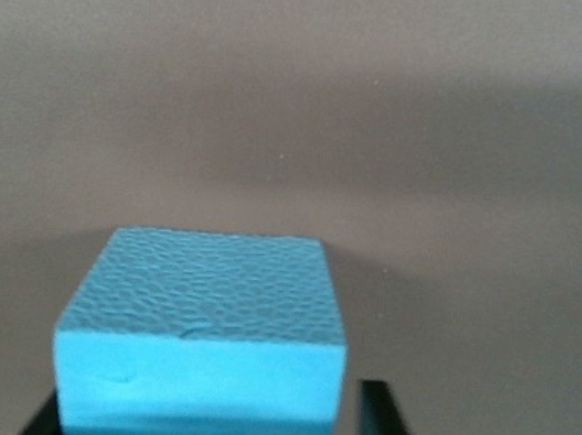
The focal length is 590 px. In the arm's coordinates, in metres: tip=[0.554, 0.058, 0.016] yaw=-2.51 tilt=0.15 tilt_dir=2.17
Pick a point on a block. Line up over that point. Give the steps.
Block: pixel (197, 400)
Where the gripper would land: (230, 403)
Offset right in the picture ≈ -0.004 m
Offset up in the picture ≈ 0.027 m
Picture right, in the arm's axes = (cos(yaw), sin(yaw)) = (cos(-2.51), sin(-2.51)) = (-0.807, -0.590)
Picture up, in the arm's axes = (-sin(yaw), cos(yaw)) = (0.590, -0.807)
Move = offset right × picture right + offset up × picture up = -0.004 × (-0.807, -0.590) + 0.027 × (0.590, -0.807) = (0.019, -0.019) m
Goal = tip + move = (0.554, 0.058) + (0.019, -0.019) = (0.573, 0.039) m
Distance to move = √(0.019² + (-0.019)²) = 0.027 m
Lined up to begin with (within 0.02 m)? 0.027 ≥ 0.02, so no
